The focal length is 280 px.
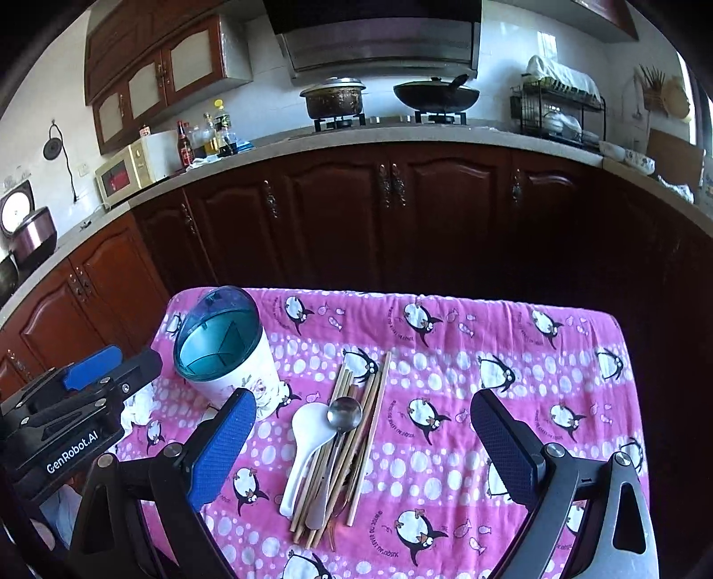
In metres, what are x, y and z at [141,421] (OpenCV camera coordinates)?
(-0.342, 0.164, 0.307)

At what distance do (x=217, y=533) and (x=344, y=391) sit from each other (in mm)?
250

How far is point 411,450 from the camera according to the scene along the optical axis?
0.28m

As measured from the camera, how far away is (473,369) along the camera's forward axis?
1.123 ft

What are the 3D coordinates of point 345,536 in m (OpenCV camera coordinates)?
(-0.014, 0.220, 0.210)

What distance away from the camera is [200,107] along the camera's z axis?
1028 mm

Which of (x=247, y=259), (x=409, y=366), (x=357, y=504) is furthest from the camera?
(x=247, y=259)

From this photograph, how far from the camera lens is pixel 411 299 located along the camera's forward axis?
0.40 metres

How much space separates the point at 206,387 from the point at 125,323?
3.795 ft

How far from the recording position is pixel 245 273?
43.68 inches

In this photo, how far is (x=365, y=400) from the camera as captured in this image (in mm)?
334

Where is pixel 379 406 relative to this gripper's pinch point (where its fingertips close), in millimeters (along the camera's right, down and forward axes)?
(24, 75, 200)

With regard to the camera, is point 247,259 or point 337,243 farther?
point 247,259

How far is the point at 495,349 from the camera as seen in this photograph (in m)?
0.35

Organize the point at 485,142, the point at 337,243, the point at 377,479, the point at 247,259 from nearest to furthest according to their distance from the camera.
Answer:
the point at 377,479
the point at 485,142
the point at 337,243
the point at 247,259

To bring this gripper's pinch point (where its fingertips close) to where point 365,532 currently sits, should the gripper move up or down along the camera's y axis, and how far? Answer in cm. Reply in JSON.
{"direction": "down", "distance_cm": 17.8}

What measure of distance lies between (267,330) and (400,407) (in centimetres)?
25.1

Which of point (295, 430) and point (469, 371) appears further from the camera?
point (469, 371)

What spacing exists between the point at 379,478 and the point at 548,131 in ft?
4.57

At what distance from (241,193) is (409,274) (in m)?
0.70

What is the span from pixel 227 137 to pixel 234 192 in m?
0.34

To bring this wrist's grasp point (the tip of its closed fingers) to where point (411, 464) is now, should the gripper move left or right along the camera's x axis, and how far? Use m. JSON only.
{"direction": "right", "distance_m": 0.056}

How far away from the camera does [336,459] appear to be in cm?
27.8

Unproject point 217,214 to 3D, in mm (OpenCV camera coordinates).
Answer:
(-559, -403, 926)

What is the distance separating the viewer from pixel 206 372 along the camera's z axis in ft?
0.97

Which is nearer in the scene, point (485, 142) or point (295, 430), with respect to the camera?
point (295, 430)

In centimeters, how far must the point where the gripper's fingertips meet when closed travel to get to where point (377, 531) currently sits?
19.5
